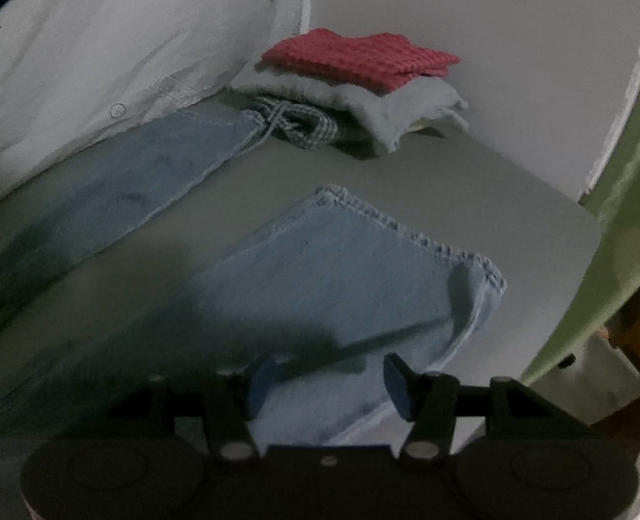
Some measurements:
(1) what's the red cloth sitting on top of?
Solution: a folded light grey cloth
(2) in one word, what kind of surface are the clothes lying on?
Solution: table
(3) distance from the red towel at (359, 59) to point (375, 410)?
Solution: 39.2 cm
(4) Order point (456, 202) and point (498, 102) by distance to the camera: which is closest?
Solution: point (456, 202)
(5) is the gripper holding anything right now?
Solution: no, nothing between its fingers
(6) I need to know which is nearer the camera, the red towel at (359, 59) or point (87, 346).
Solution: point (87, 346)
